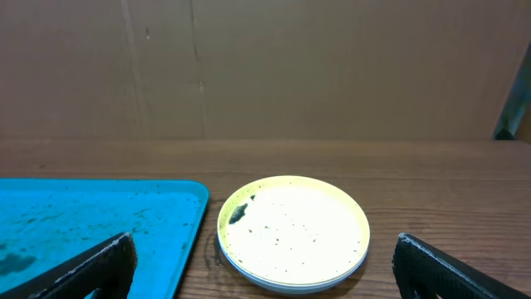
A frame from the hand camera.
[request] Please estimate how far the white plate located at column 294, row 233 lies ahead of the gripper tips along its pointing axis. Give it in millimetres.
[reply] 188 mm
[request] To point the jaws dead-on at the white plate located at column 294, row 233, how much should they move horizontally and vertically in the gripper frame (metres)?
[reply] right: 0.037 m, down: 0.163 m
